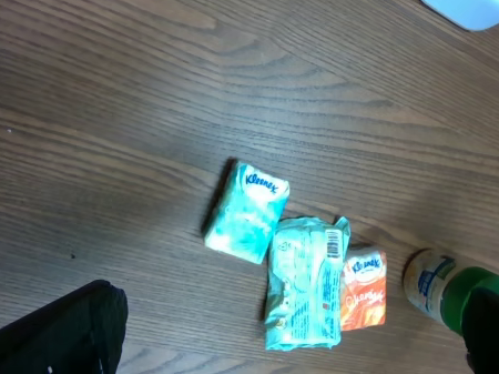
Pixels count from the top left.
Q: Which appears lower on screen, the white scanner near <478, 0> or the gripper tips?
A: the gripper tips
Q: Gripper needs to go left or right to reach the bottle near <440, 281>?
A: right
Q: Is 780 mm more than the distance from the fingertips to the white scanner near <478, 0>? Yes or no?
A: yes
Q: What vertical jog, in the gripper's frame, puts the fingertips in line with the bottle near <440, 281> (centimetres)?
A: 16.2 cm down
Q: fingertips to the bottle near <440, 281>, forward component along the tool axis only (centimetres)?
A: approximately 18.3 cm
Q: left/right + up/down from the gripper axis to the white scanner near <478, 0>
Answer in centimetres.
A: 17.5 cm to the right, then 7.1 cm up
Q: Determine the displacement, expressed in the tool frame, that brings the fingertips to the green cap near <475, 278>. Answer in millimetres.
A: 160 mm to the right, then 144 mm down, then 168 mm forward
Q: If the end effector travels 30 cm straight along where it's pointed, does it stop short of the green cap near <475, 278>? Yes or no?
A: no
